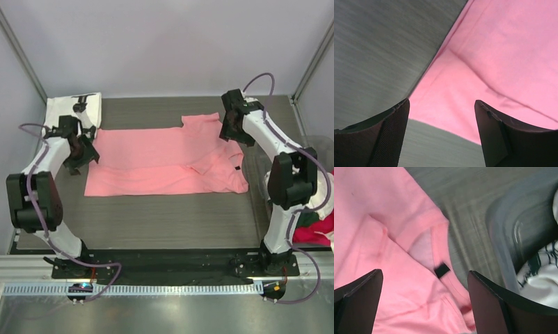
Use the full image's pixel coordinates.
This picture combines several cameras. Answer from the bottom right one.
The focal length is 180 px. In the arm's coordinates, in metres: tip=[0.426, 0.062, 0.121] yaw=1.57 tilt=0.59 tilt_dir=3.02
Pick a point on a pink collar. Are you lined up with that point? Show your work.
Pink collar: at (440, 244)
Spot straight below the gripper: (418, 244)
Gap right in the image ≈ 0.029 m
Gap up in the image ≈ -0.001 m
Image right, in the arm's axes = (cos(yaw), sin(yaw)) = (cos(1.57), sin(1.57)) = (0.001, 1.000)
Image up, in the arm's axes = (-sin(yaw), cos(yaw)) = (-1.000, 0.001)
Move = gap right · image right + gap up · image up = 0.029 · (0.001, 1.000) + (-0.001) · (-1.000, 0.001) = (0.001, 0.029) m
Goal = tip + move = (0.426, 0.062) + (0.001, 0.029) = (0.427, 0.091) m
Length of the move = √(0.001² + 0.029²) = 0.029 m
Lined up (within 0.02 m)? 0.029 ≥ 0.02, so no
